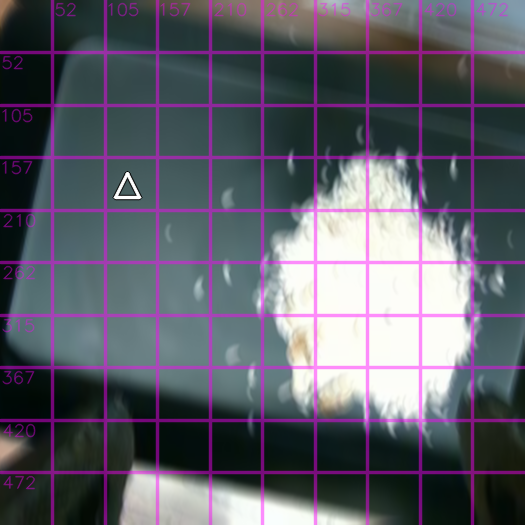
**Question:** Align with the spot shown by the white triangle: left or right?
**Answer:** left

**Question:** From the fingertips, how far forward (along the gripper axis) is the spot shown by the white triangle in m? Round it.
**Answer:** 0.17 m

